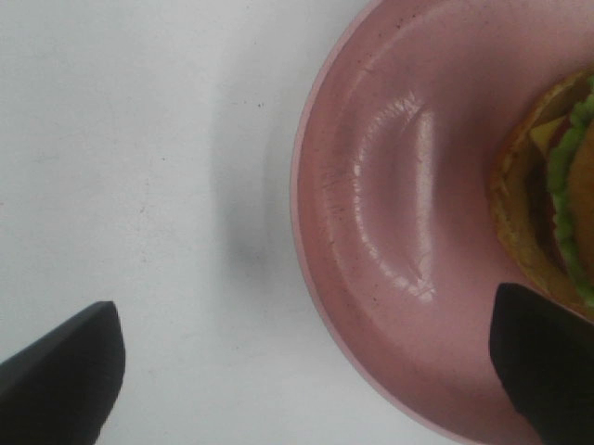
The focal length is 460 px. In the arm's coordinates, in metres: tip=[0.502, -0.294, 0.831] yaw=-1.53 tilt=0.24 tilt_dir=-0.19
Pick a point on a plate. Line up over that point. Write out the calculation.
Plate: at (399, 232)
Going straight down, the gripper lands at: (282, 251)
Offset right in the picture: about 0.051 m
Offset up in the picture: about 0.009 m
Picture right, in the arm's axes = (cos(yaw), sin(yaw)) = (cos(-1.53), sin(-1.53)) = (0.041, -0.999)
Picture up, in the arm's axes = (-sin(yaw), cos(yaw)) = (0.999, 0.041)
Move = offset right * picture right + offset up * picture up = 0.051 * (0.041, -0.999) + 0.009 * (0.999, 0.041) = (0.011, -0.051) m
Target = tip + move = (0.502, -0.294) + (0.011, -0.051) = (0.513, -0.345) m
Length of the move = sqrt(0.011^2 + (-0.051)^2) = 0.052 m
Lined up already (within 0.02 m)? 0.052 >= 0.02, so no
